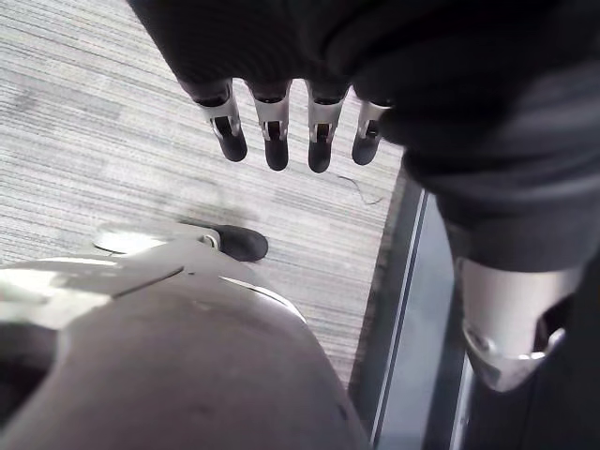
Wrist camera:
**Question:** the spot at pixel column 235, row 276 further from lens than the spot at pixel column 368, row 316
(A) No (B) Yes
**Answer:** A

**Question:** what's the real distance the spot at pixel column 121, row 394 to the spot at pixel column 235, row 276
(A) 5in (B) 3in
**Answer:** A

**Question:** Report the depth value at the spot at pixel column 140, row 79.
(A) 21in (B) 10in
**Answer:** A

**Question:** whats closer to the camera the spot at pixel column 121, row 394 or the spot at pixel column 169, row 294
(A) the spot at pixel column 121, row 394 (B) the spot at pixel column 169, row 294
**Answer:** A

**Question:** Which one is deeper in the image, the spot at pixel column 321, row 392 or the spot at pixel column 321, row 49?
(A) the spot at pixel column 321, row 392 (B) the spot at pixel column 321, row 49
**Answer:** A

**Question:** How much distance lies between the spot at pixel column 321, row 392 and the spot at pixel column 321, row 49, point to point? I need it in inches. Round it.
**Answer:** 4in.

